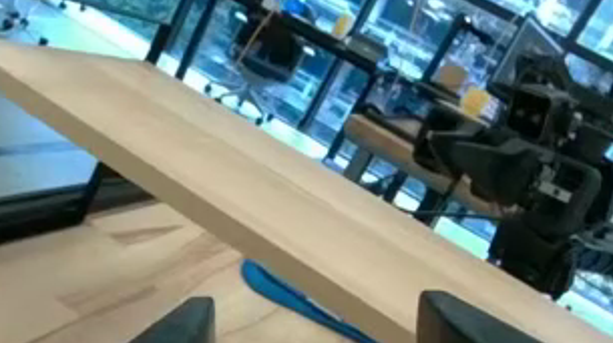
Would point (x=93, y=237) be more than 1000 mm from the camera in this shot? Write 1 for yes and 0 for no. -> 0
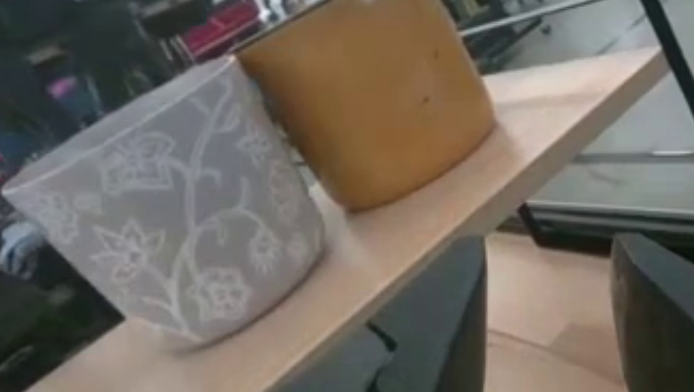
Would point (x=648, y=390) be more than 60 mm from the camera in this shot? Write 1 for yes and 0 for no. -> 1
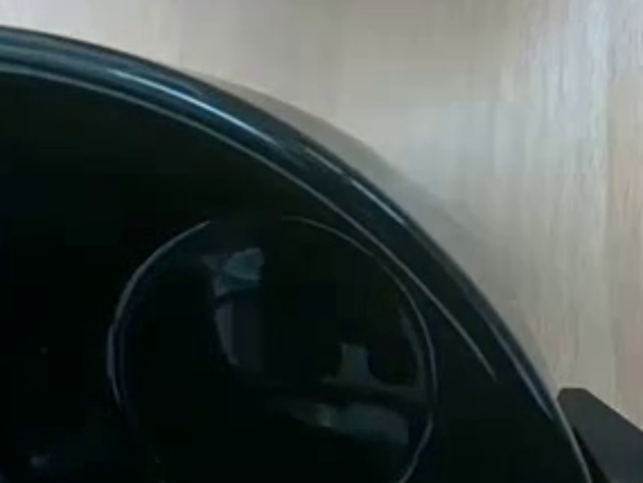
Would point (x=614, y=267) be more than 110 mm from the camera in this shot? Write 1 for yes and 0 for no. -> 1
